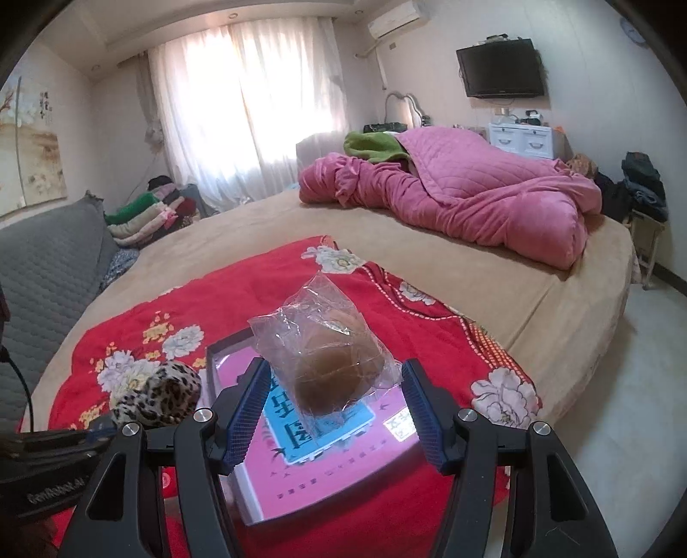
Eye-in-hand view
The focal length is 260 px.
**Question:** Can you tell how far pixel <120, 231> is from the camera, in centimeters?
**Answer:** 140.8 cm

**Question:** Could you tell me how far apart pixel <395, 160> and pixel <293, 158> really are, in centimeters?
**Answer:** 213.6 cm

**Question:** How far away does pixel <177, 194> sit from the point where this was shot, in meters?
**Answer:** 2.085 m

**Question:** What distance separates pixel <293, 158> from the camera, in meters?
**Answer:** 2.657 m

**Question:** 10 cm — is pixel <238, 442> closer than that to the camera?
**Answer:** yes

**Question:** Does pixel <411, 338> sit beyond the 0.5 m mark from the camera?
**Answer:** no

